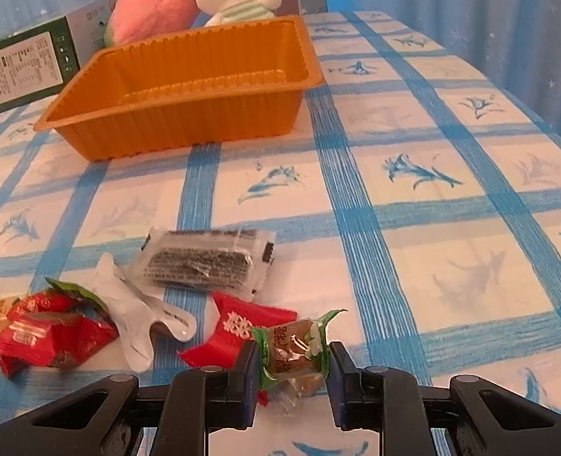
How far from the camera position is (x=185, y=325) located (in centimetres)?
21.4

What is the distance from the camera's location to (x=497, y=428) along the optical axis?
6.1 centimetres

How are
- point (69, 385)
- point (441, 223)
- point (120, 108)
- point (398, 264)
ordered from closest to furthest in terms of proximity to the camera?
point (69, 385), point (398, 264), point (441, 223), point (120, 108)

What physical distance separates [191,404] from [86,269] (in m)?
0.238

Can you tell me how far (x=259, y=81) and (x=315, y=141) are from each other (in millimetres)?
158

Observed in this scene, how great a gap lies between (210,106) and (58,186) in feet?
0.575

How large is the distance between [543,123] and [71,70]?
0.662 metres

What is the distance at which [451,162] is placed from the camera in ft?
1.074

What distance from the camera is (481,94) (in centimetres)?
42.5

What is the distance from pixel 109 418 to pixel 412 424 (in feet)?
0.189

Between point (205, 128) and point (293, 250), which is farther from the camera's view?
point (205, 128)

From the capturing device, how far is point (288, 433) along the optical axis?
0.581 feet

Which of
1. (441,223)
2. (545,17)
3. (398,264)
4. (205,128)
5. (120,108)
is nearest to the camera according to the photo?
(398,264)

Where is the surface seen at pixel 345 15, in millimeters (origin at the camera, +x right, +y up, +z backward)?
(126, 426, -740)

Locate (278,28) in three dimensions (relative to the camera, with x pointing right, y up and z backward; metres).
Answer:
(-0.003, 0.246, -0.467)

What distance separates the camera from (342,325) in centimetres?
22.0

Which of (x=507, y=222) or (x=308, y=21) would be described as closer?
(x=507, y=222)

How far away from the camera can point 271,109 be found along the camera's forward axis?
1.156 feet

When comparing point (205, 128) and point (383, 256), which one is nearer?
point (383, 256)

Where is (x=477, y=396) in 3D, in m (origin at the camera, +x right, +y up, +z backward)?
(0.042, -0.035, -0.075)

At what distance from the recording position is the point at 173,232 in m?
0.268

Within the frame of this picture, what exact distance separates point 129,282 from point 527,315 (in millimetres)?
244

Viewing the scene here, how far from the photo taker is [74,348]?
0.660 ft
